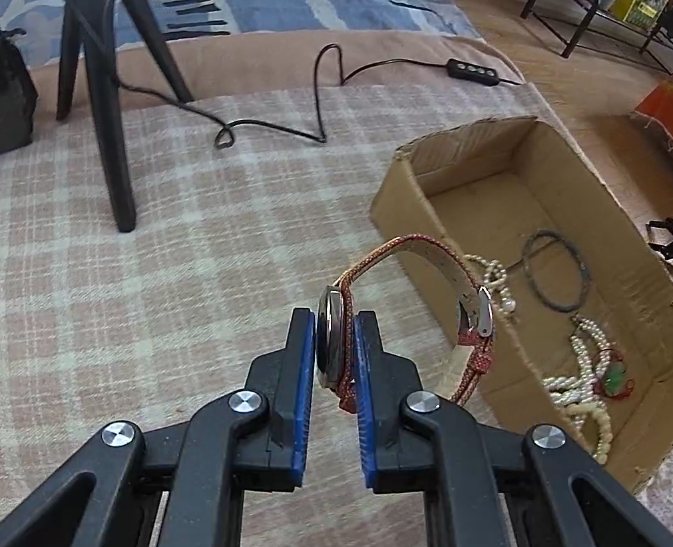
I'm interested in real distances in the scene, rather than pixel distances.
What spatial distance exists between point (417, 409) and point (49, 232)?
25.6 centimetres

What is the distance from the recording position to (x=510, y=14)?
1.443 meters

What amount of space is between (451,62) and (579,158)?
8.10 inches

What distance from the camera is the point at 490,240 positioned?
0.295 meters

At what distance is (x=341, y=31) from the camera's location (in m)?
0.405

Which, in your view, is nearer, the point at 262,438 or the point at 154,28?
the point at 262,438

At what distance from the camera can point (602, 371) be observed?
0.248 metres

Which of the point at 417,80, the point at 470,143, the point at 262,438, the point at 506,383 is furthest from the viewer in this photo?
the point at 417,80

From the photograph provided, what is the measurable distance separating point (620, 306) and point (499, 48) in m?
1.287

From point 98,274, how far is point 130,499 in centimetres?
19.9

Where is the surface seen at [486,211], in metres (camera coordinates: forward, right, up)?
(0.309, 0.120, 0.047)

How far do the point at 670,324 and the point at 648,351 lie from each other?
0.103 ft

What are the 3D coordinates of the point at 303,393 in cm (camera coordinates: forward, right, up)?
(8.6, -0.7, -2.6)

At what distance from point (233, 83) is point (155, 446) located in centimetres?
32.8

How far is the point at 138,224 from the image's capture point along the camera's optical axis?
0.243 meters

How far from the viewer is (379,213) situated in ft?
0.888

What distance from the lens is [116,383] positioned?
195 millimetres

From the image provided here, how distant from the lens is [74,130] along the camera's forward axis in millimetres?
262

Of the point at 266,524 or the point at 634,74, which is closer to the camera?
the point at 266,524

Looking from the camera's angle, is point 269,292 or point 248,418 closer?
point 248,418

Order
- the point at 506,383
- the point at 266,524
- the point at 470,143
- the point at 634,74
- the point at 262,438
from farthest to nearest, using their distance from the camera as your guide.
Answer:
the point at 634,74, the point at 470,143, the point at 506,383, the point at 266,524, the point at 262,438

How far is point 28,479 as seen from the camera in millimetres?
153

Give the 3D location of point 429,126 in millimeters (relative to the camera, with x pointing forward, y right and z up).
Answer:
(351, 85, 132)
